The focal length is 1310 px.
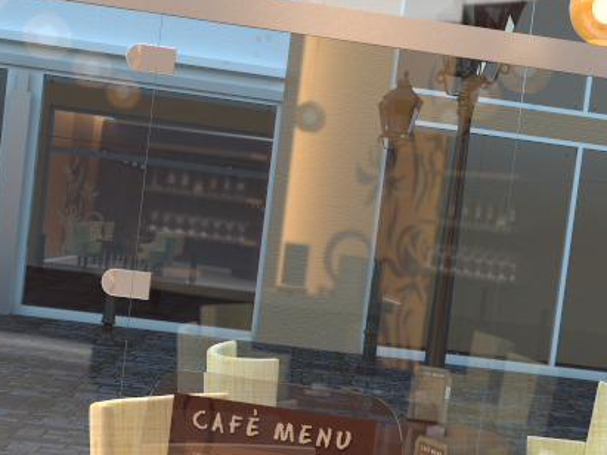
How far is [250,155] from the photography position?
597 centimetres

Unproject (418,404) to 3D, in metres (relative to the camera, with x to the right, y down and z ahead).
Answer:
(0.53, 0.81, 5.97)

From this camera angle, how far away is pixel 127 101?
5.97m

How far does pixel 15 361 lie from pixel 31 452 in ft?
1.37

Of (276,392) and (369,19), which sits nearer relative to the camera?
(276,392)

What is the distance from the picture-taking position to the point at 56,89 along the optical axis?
5966 mm

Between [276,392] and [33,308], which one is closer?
[276,392]

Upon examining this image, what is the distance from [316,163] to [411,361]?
100cm

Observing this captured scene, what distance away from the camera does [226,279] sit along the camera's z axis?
19.6 feet

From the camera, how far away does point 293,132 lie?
597 centimetres

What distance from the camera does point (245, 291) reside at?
5.97 metres

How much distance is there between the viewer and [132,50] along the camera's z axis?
5.96m

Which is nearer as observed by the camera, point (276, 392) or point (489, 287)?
point (276, 392)

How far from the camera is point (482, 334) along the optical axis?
235 inches

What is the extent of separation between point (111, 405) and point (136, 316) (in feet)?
5.71

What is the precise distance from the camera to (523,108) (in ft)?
19.6

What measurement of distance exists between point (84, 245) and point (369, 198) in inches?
50.5

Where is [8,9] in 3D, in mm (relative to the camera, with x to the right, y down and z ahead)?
(-1267, -936, 5964)

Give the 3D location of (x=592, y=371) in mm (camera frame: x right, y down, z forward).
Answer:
(1345, 667, 5974)

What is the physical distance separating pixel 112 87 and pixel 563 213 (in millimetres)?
2094

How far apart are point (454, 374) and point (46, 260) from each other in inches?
74.5
